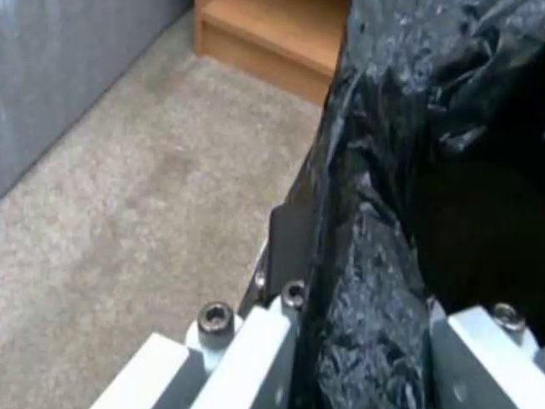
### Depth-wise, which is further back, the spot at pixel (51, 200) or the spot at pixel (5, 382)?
The spot at pixel (51, 200)

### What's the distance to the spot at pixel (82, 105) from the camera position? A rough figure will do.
Around 59 cm

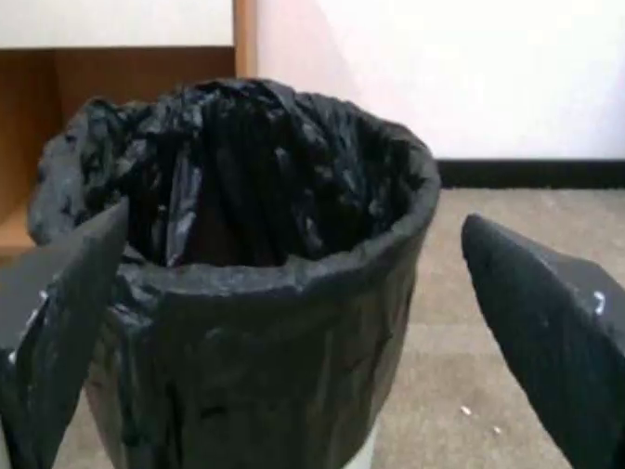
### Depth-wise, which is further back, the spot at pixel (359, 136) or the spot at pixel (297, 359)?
The spot at pixel (359, 136)

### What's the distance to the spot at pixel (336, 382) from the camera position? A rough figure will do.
Around 24 cm

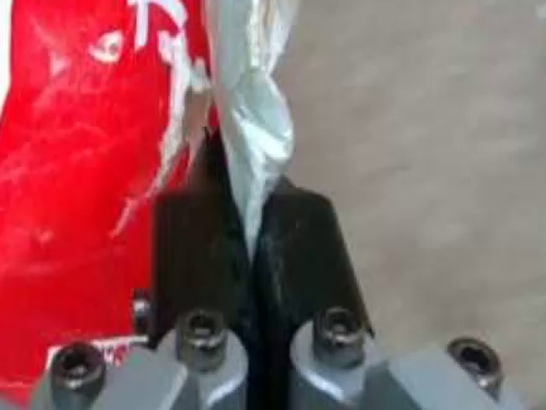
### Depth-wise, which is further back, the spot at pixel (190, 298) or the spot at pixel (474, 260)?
The spot at pixel (474, 260)

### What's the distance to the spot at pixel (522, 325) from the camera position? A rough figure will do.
Around 26 cm

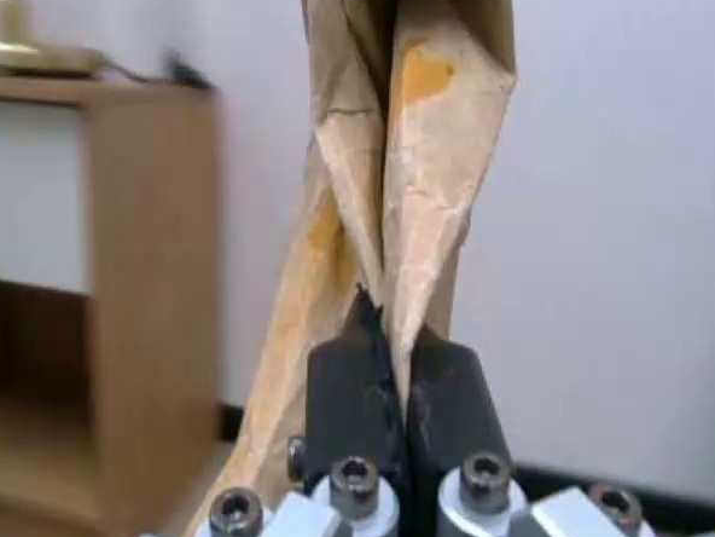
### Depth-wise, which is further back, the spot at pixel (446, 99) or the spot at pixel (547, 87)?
The spot at pixel (547, 87)

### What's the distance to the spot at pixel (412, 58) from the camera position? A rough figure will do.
Around 14 cm

